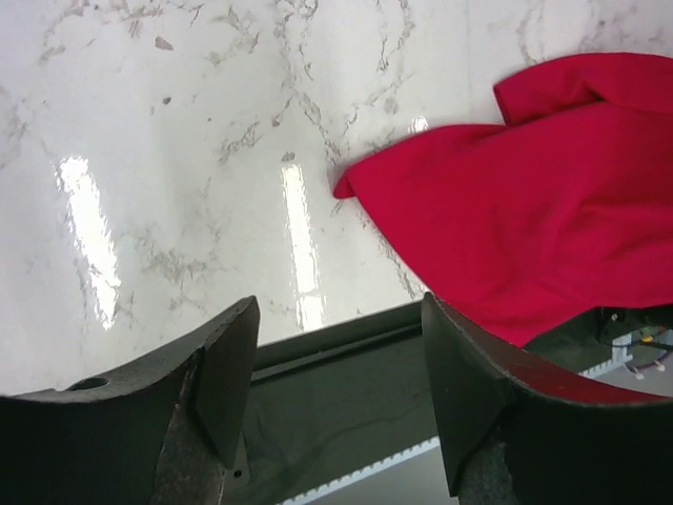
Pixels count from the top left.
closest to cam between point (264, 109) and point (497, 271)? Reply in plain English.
Out of point (264, 109) and point (497, 271), closest to the camera is point (264, 109).
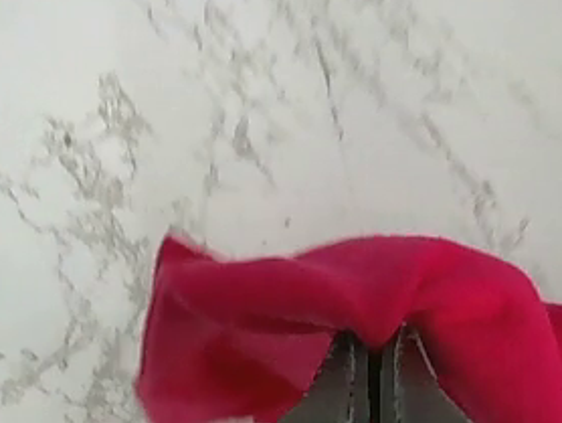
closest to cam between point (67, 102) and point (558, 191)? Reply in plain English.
Out of point (67, 102) and point (558, 191), closest to the camera is point (67, 102).
